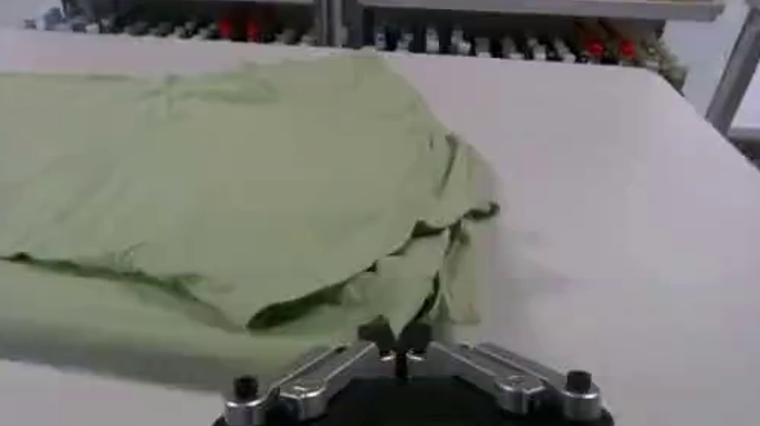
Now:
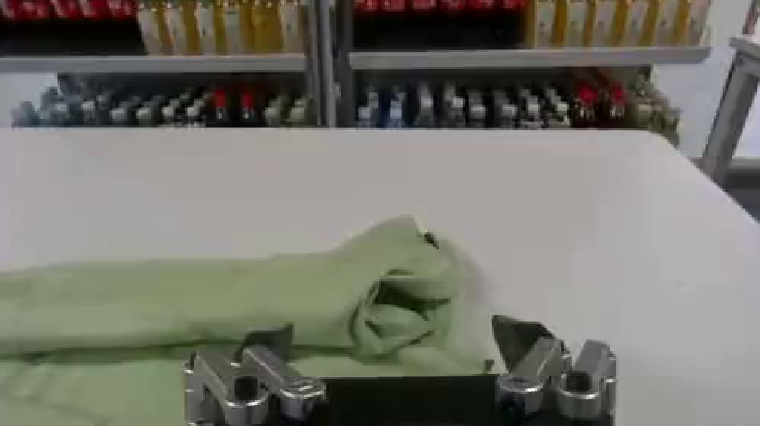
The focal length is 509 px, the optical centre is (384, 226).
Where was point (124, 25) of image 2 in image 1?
out of view
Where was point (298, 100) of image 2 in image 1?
[306, 35]
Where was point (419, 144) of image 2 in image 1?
[420, 68]
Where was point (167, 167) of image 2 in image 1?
[171, 73]
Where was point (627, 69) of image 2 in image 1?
[639, 23]
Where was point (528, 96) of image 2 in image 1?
[536, 46]
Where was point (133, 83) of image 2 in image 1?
[138, 8]
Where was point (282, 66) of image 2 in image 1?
out of view
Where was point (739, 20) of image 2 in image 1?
out of view
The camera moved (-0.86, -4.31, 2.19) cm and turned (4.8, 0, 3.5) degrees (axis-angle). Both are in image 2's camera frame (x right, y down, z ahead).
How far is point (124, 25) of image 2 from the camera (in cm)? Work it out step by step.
In image 1: out of view, so can't triangulate
Depth ≈ 128.6 cm
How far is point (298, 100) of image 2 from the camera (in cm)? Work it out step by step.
In image 1: (306, 35)
Lens distortion: small
Corrected for the turn = (306, 35) rotated by (-4.8, 0, -3.5) degrees = (298, 87)
Disparity in y = 87 - 100 = -13 px
Pixels from centre = 87 - 226 = -139 px
Depth = (focal length * move down - pixels from centre * move ahead) / disparity = (509 * (-4.31) - (-139) * 2.19) / (-13) = (-2193.79 - (-304.41)) / (-13) = -1889.38 / (-13) = 145.3 cm
